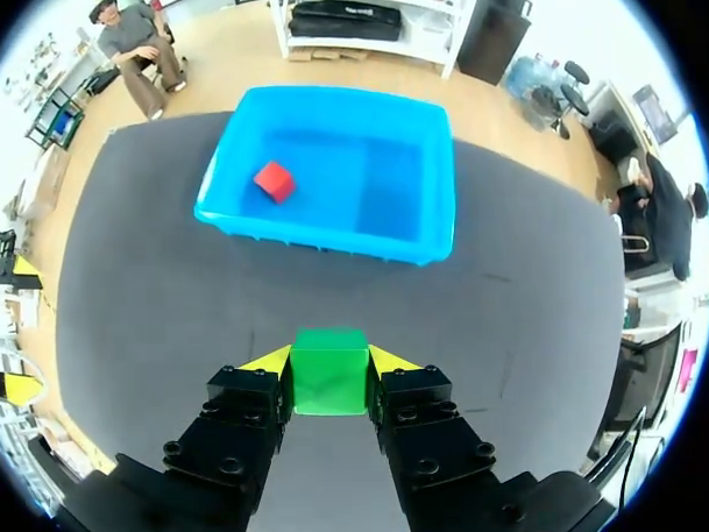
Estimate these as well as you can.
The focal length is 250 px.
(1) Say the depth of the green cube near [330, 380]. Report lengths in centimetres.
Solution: Roughly 9.8 cm.
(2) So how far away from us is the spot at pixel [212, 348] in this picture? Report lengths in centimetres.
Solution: Roughly 23.1 cm.
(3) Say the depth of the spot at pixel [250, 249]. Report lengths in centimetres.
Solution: Roughly 25.2 cm.
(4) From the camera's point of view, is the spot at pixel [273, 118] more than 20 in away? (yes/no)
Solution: No.
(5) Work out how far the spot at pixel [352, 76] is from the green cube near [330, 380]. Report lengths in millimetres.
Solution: Roughly 1613 mm.
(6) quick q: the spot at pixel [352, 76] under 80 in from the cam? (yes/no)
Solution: Yes.
